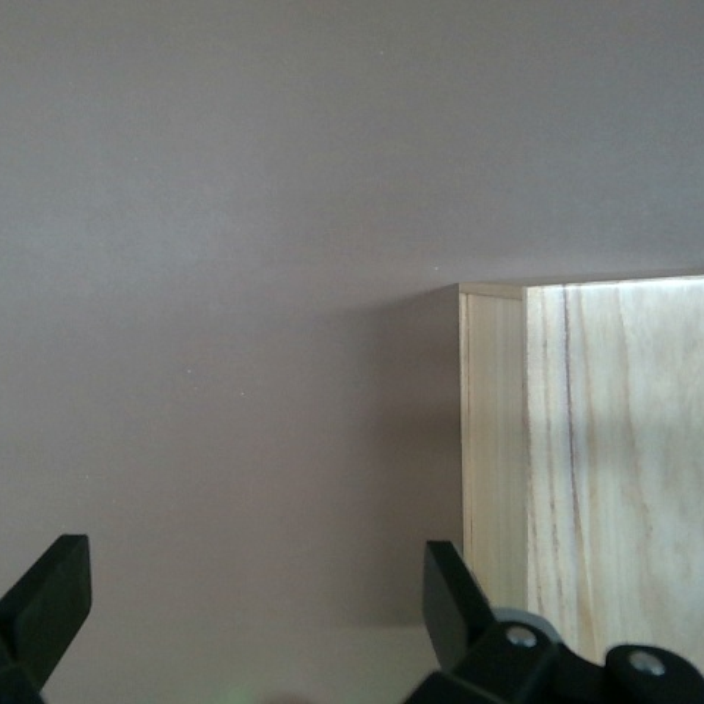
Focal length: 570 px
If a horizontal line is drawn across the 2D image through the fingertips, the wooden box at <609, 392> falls above it.
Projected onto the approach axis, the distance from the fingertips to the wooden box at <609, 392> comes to 26.4 cm.
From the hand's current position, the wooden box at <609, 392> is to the right.
